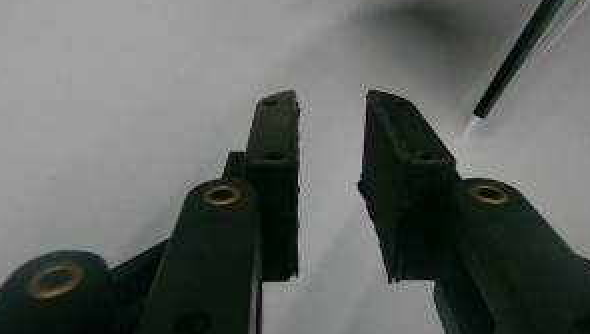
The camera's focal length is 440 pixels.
Along the camera's viewing axis, the spot at pixel [293, 27] is two hundred one millimetres out.
The spot at pixel [47, 69] and the spot at pixel [97, 237] differ in depth, and the closer of them is the spot at pixel [97, 237].
Relative to the camera, the spot at pixel [339, 125] sits at a depth of one hundred seventy-six millimetres.
